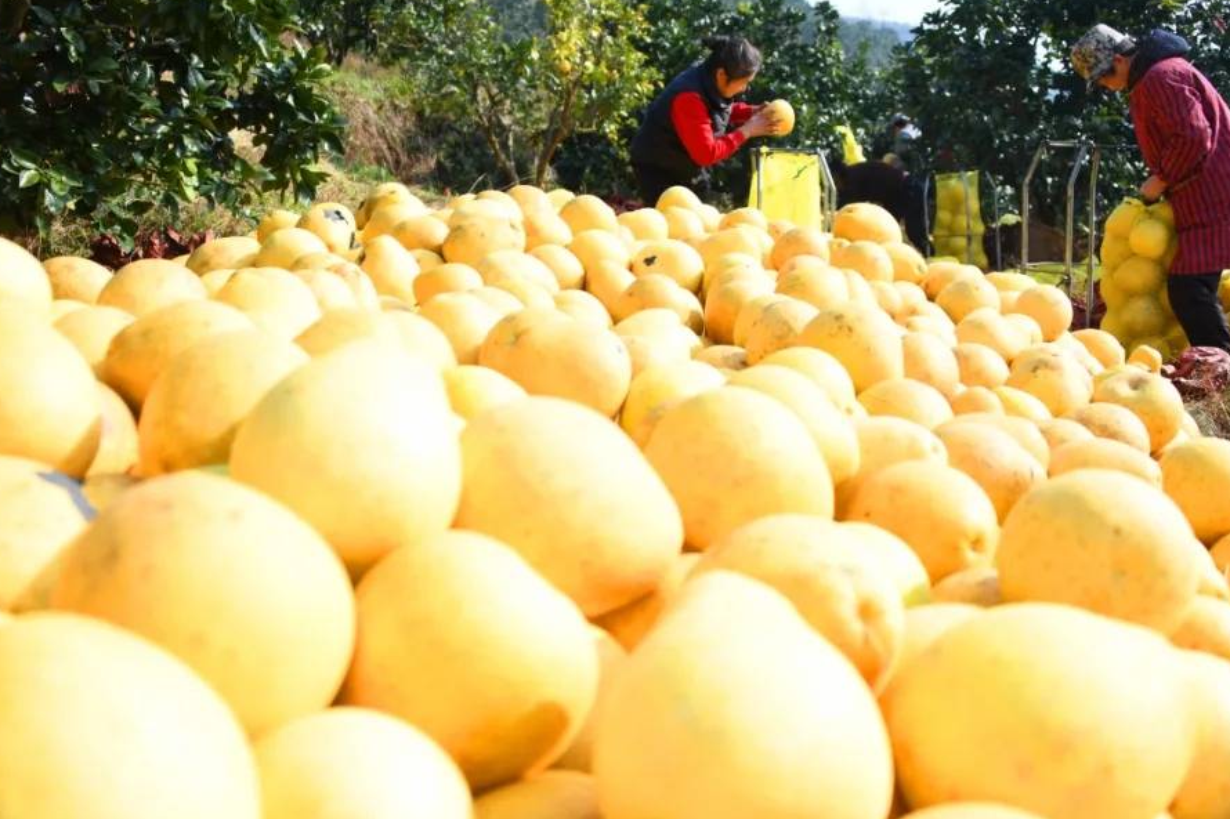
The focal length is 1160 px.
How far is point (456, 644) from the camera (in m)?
1.253
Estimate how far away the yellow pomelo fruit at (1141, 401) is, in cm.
330.9
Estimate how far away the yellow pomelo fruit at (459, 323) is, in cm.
274.0
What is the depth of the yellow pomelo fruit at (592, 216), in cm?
426.6
